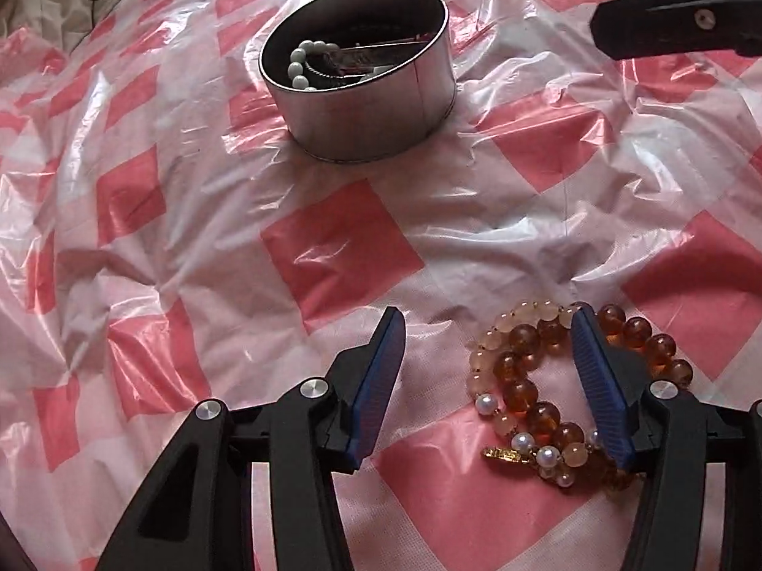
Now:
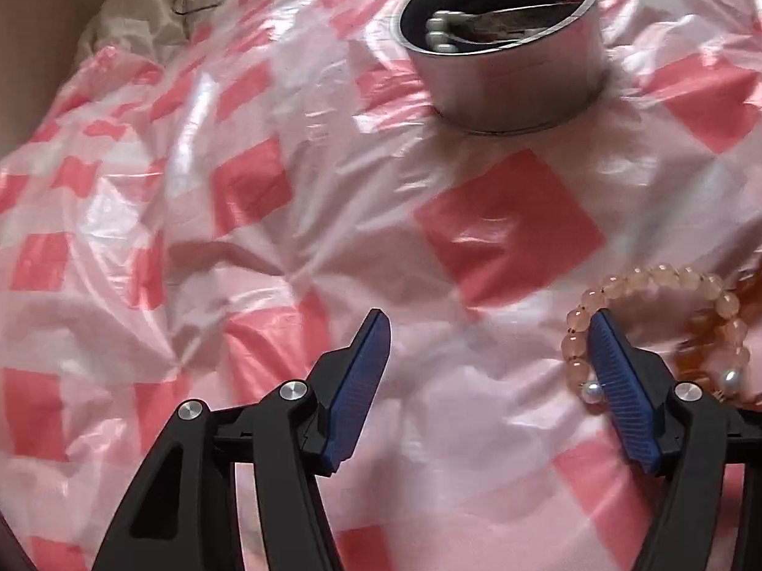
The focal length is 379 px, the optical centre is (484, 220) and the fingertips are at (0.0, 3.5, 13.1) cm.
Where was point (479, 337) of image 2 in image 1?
[310, 349]
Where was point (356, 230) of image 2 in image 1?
[215, 246]
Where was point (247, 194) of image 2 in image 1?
[126, 205]
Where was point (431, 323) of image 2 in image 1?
[272, 335]
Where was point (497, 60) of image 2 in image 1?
[339, 98]
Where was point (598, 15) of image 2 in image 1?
[449, 52]
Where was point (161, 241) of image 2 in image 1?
[52, 245]
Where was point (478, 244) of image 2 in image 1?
[314, 264]
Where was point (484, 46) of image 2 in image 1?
[334, 81]
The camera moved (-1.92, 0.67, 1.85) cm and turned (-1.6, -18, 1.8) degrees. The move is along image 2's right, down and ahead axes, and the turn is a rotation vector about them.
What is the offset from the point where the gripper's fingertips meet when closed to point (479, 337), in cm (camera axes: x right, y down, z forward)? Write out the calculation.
Match in image 1: (310, 349)
Lens distortion: too large to triangulate
Depth ≈ 12.5 cm
Right of the camera = (x − centre x) × depth ÷ focal length = (479 − 484) × 12.5 ÷ 379 = -0.2 cm
Down from the camera = (y − centre y) × depth ÷ focal length = (337 − 220) × 12.5 ÷ 379 = 3.9 cm
Offset = (right, down, depth) − fingertips = (-0.2, 3.9, 12.5) − (0.0, 3.5, 13.1) = (-0.2, 0.4, -0.6) cm
Would closing now pinch that exact spot? yes
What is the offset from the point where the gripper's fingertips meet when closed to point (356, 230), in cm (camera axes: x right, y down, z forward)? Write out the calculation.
Match in image 1: (215, 246)
Lens distortion: too large to triangulate
Depth ≈ 15.9 cm
Right of the camera ≈ -5.6 cm
Down from the camera ≈ 0.4 cm
Offset = (right, down, depth) − fingertips = (-5.6, 0.4, 15.9) − (0.0, 3.5, 13.1) = (-5.6, -3.1, 2.8) cm
Would closing now pinch that exact spot? no
